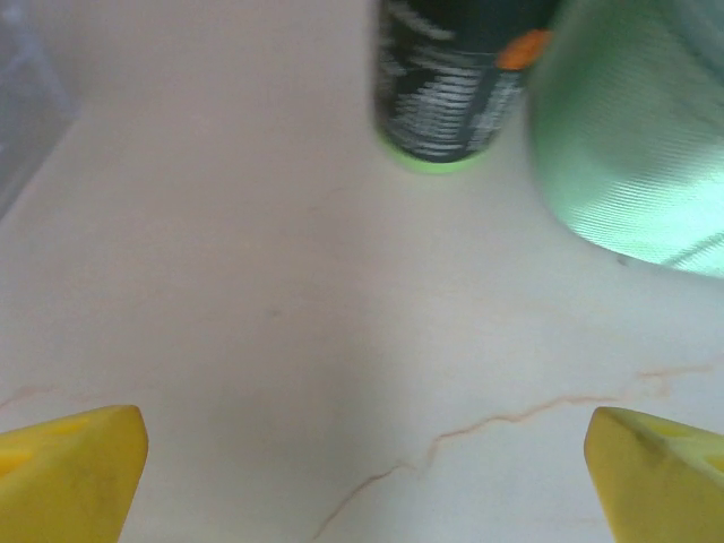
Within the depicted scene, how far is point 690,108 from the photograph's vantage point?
0.10m

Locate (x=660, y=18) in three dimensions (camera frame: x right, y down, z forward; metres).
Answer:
(0.065, -0.054, 0.095)

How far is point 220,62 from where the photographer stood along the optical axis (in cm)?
18.1

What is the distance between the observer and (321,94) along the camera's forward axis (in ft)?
0.58

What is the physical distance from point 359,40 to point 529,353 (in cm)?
14.1

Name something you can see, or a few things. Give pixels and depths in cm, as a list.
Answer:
- dark can (447,85): 11.9 cm

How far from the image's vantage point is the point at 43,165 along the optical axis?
170 millimetres

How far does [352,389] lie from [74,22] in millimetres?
191

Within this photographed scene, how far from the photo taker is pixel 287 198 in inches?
6.57

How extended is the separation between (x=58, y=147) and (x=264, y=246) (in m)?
0.09

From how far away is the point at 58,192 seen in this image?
168 mm

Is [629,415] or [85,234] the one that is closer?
[629,415]

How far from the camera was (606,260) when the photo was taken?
0.528 ft

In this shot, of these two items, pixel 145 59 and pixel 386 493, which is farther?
pixel 145 59

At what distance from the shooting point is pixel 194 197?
16.7 centimetres

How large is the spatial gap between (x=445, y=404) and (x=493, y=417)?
1.7 cm

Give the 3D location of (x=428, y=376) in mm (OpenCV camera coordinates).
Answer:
(23, 36, 151)

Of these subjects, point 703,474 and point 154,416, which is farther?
point 154,416
